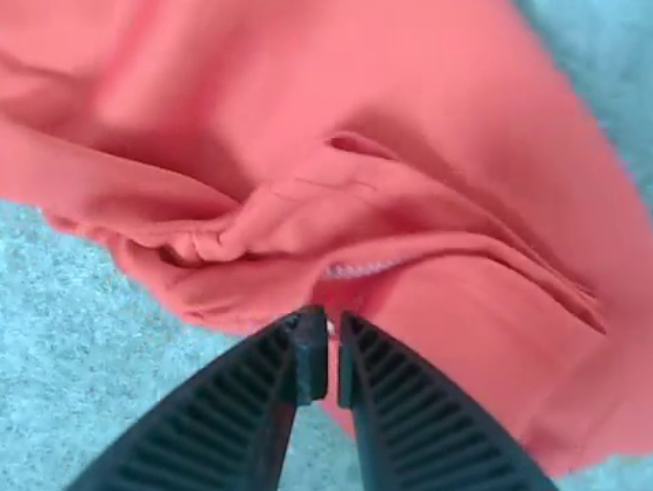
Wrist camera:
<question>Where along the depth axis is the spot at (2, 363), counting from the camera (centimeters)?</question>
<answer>22.4 centimeters</answer>
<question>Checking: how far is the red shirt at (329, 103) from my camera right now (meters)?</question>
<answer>0.178 meters</answer>
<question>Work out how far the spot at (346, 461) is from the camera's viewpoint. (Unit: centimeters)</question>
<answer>24.2 centimeters</answer>
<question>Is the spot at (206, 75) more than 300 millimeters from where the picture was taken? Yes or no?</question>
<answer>No</answer>
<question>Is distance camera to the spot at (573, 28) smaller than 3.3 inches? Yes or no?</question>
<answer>No</answer>
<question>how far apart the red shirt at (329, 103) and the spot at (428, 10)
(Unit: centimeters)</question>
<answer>3.9 centimeters</answer>
